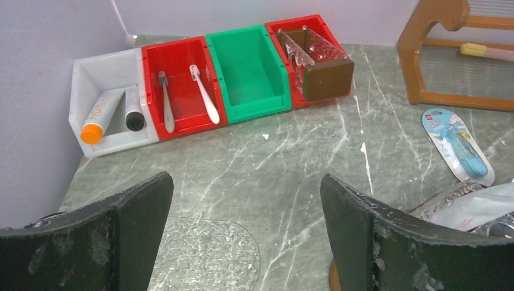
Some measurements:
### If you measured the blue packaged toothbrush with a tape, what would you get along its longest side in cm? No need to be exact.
Around 16 centimetres.

